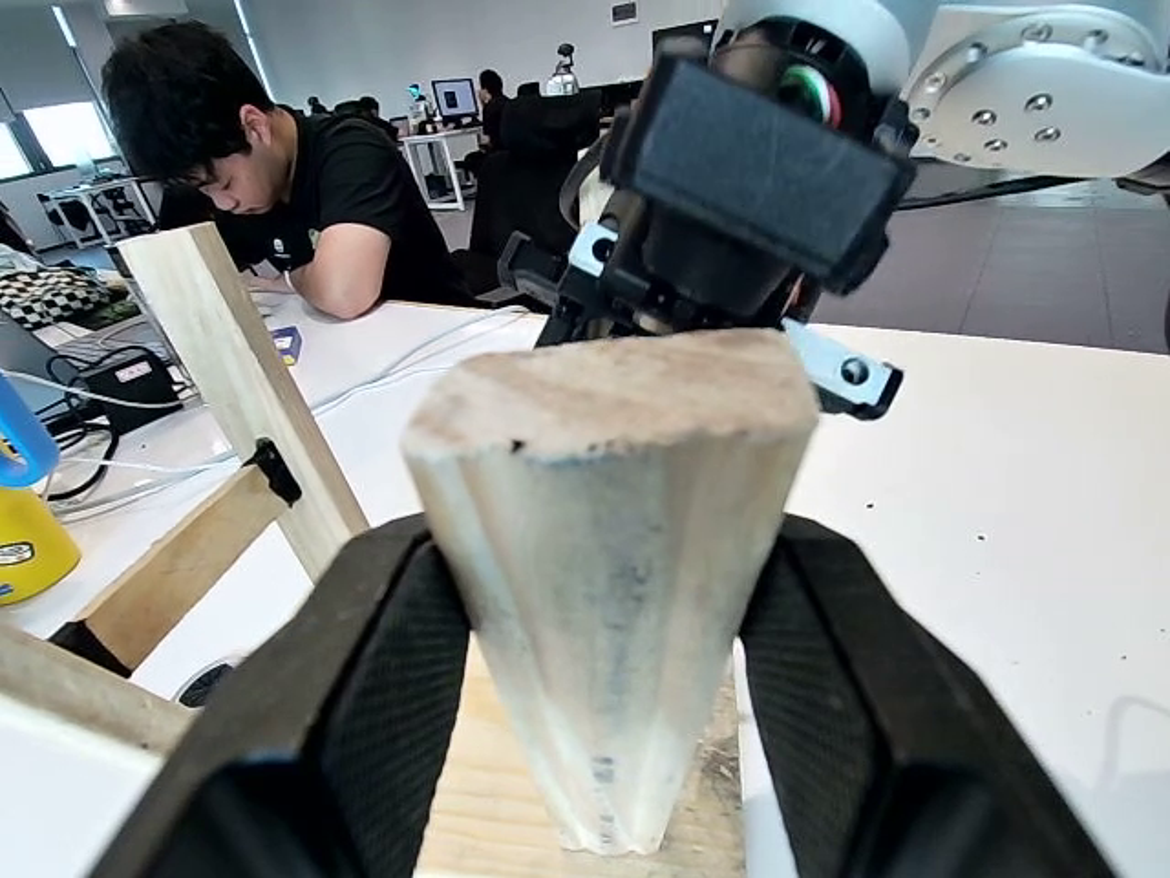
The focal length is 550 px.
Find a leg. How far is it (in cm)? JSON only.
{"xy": [615, 533], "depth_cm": 6.6}
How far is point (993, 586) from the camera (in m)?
0.31
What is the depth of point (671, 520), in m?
0.07
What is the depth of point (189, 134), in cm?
77.2
